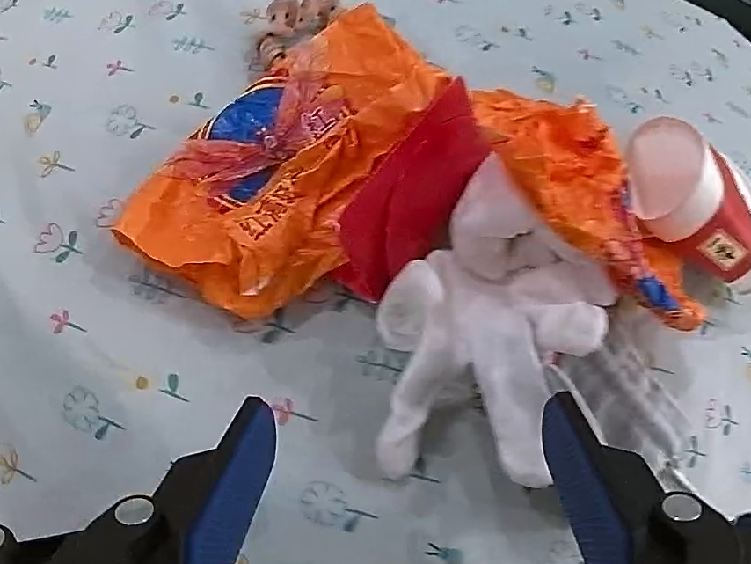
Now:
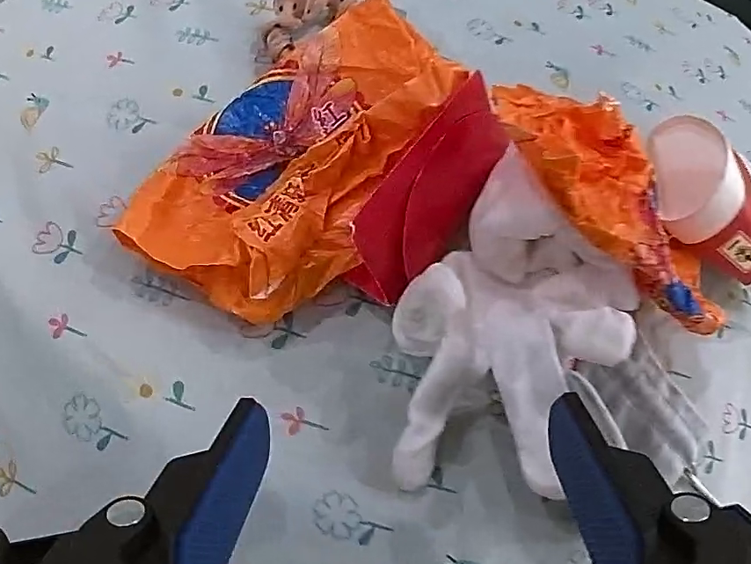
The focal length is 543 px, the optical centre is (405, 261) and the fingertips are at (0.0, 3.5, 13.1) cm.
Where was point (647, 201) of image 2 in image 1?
[619, 199]
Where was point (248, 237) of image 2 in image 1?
[239, 236]
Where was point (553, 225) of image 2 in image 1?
[529, 223]
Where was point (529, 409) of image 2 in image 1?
[507, 399]
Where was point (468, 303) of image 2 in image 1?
[446, 298]
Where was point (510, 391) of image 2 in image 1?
[489, 382]
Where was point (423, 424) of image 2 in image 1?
[405, 415]
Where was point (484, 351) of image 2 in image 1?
[464, 345]
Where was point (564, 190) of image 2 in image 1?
[535, 189]
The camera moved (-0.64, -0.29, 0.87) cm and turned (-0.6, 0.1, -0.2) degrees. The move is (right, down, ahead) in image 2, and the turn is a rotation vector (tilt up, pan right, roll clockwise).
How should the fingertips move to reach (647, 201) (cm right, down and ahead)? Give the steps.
Same point in image 1: (619, 199)
Lens distortion: too large to triangulate
Estimated depth ≈ 16.1 cm
Right of the camera ≈ 7.8 cm
Down from the camera ≈ -1.9 cm
From the fingertips = (right, down, depth) - fingertips = (7.8, -1.9, 16.1) - (0.0, 3.5, 13.1) = (7.8, -5.4, 3.0) cm
If I closed now, would that point be between the fingertips? no
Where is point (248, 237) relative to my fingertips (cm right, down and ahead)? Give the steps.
Same point in image 1: (239, 236)
Lens distortion: too large to triangulate
Estimated depth ≈ 17.8 cm
Right of the camera ≈ -5.3 cm
Down from the camera ≈ -0.8 cm
From the fingertips = (right, down, depth) - fingertips = (-5.3, -0.8, 17.8) - (0.0, 3.5, 13.1) = (-5.3, -4.3, 4.7) cm
If I closed now, would that point be between the fingertips? no
